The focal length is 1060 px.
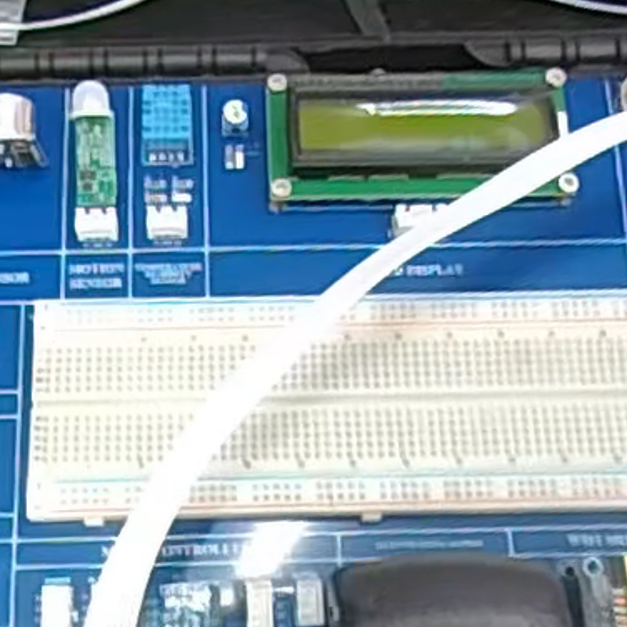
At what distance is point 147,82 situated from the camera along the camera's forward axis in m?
0.290

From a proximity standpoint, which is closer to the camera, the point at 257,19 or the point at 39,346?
the point at 39,346

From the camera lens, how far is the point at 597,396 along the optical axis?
0.266 meters

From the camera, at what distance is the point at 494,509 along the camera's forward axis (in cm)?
25.7

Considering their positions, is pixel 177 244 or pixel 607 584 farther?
pixel 177 244

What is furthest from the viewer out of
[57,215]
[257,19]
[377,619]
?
[257,19]

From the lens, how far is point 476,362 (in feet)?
0.872

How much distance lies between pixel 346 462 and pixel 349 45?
0.397ft

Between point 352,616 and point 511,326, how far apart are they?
87mm

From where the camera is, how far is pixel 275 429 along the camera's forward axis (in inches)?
10.13

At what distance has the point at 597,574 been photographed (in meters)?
0.247

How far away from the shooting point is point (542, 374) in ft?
0.874

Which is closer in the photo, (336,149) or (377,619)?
(377,619)

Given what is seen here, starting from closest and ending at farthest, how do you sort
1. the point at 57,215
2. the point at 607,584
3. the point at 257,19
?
the point at 607,584 → the point at 57,215 → the point at 257,19

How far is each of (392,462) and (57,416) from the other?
82 mm

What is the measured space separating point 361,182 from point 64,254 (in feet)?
0.265

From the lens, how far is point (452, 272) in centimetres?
28.2

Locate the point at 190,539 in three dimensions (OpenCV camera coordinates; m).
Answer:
(-0.030, 0.055, 0.256)

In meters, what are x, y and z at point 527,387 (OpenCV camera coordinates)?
(0.052, 0.018, 0.265)

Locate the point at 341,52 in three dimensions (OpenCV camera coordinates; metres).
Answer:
(0.007, -0.073, 0.301)

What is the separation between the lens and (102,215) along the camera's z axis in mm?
276

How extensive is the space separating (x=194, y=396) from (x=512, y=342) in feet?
0.263
